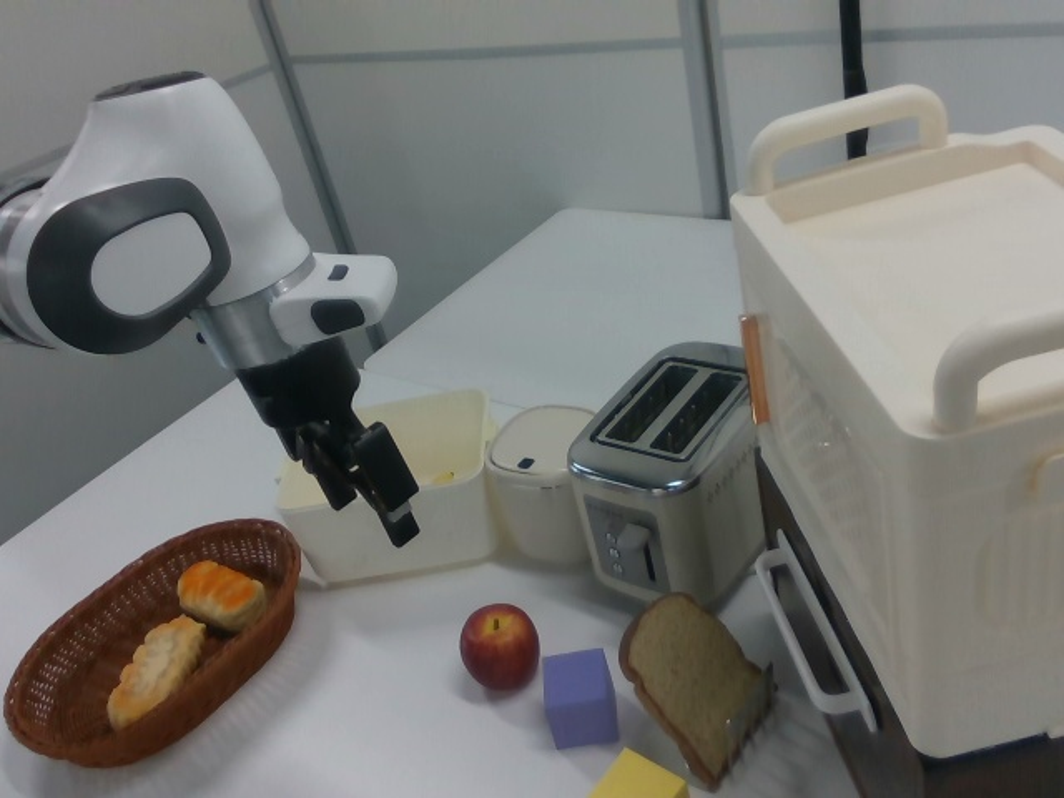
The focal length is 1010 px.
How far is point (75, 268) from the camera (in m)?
0.534
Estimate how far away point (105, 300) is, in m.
0.544
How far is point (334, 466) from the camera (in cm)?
70.5
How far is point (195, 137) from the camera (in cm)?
58.2
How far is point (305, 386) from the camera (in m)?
0.668
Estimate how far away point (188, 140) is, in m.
0.580
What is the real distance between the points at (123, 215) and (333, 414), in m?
0.196
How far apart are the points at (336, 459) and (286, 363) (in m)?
0.077
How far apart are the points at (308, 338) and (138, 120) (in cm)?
16.2
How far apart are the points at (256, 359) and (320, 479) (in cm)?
16.2
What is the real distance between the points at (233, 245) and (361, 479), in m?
0.187
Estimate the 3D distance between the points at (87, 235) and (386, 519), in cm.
28.3
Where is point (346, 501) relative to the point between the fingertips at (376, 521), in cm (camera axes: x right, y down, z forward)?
-2.9, -1.2, 3.1
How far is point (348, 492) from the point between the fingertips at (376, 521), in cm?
4.5
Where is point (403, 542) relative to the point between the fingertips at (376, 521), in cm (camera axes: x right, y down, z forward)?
2.6, 1.0, -4.5
